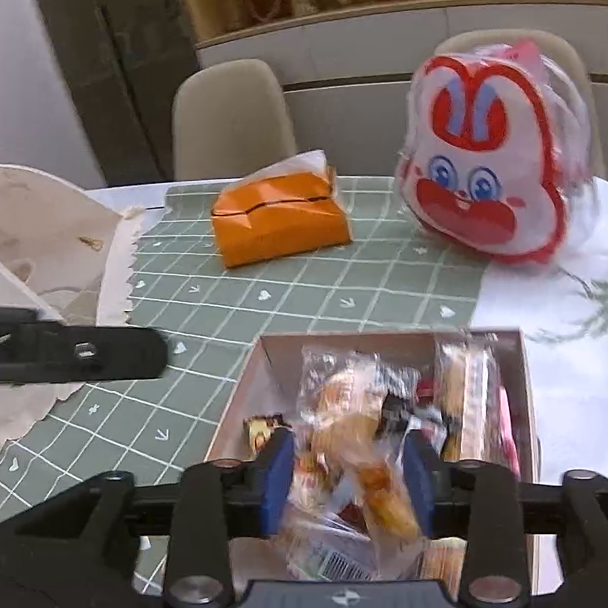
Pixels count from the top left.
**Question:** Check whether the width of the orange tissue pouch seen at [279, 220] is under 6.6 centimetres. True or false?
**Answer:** false

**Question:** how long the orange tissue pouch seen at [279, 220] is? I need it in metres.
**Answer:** Around 0.147 metres long.

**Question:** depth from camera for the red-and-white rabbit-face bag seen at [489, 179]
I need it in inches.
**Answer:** Roughly 17.5 inches from the viewpoint.

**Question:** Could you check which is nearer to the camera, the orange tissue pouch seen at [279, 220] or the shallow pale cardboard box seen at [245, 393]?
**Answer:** The shallow pale cardboard box is closer.

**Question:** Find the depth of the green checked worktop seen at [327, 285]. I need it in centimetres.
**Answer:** 53.4 centimetres.

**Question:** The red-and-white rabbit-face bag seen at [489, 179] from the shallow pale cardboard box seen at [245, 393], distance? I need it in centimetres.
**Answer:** Around 28.8 centimetres, point to point.

